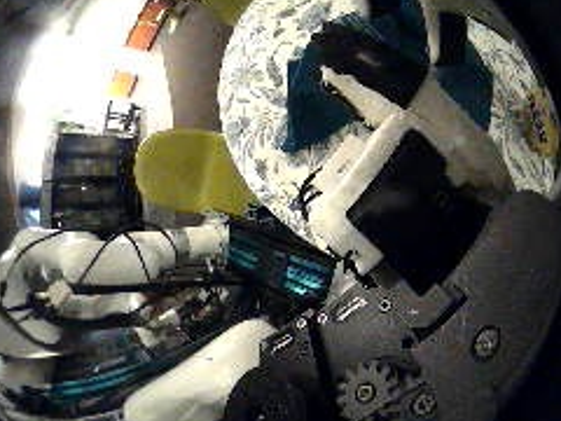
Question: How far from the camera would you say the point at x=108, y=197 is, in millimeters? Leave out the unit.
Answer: 2234

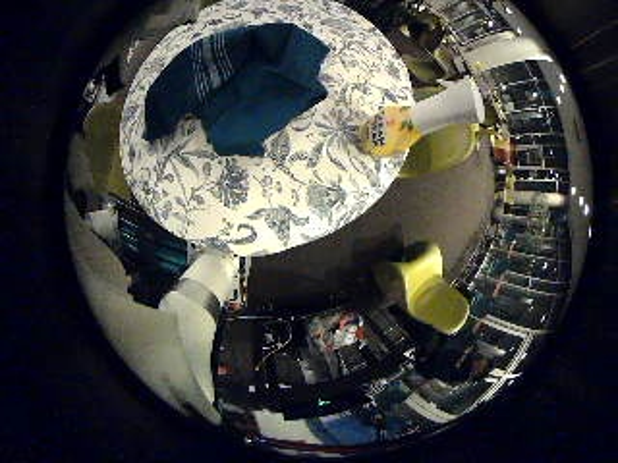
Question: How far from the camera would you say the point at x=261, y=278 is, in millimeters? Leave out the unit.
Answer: 1047

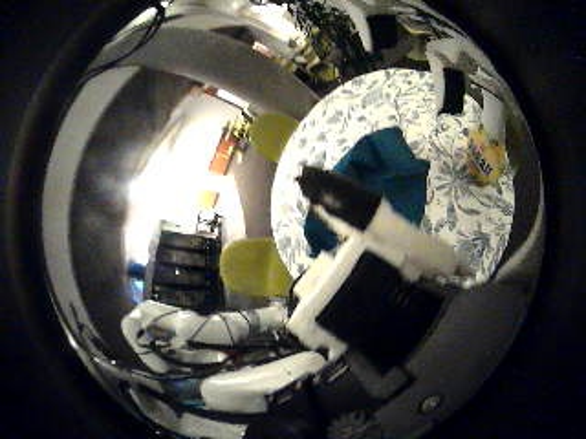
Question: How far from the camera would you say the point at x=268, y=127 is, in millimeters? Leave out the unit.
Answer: 1194

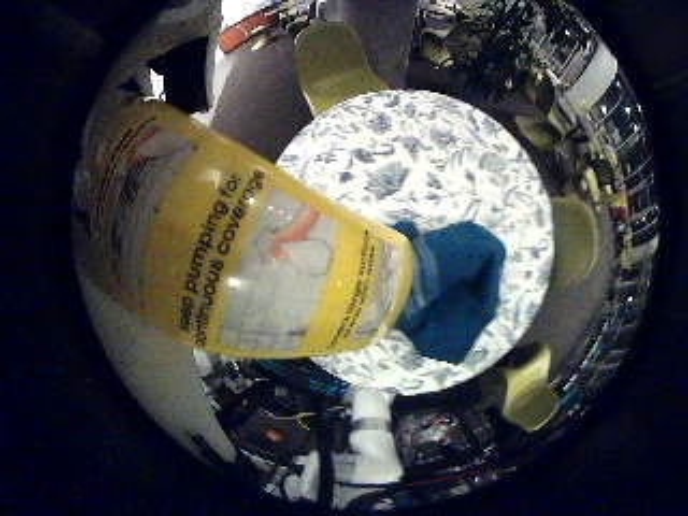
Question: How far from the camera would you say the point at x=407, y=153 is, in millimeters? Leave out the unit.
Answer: 414

